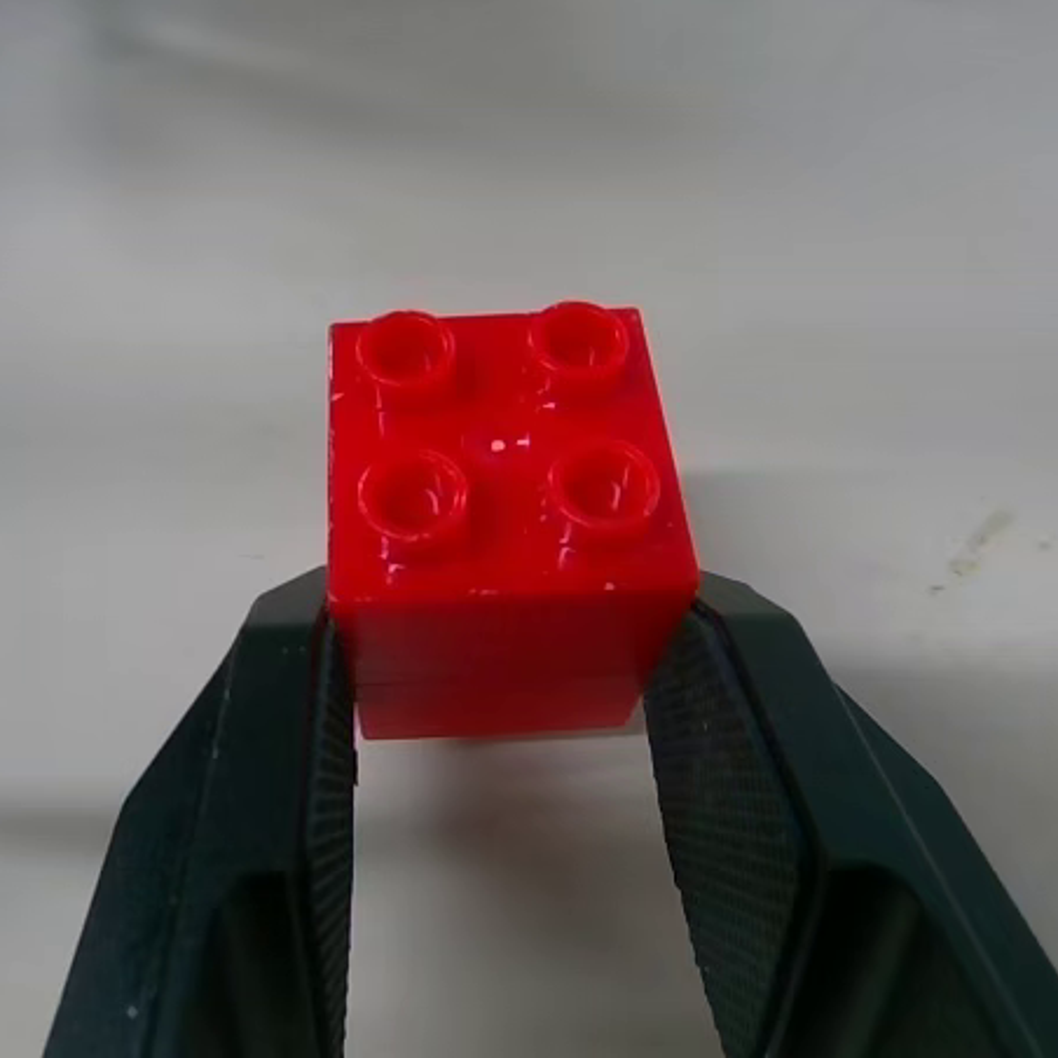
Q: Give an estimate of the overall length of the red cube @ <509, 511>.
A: 4.3 centimeters
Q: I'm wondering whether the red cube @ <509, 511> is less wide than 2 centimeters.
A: No
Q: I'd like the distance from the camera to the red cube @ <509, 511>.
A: 7.9 centimeters
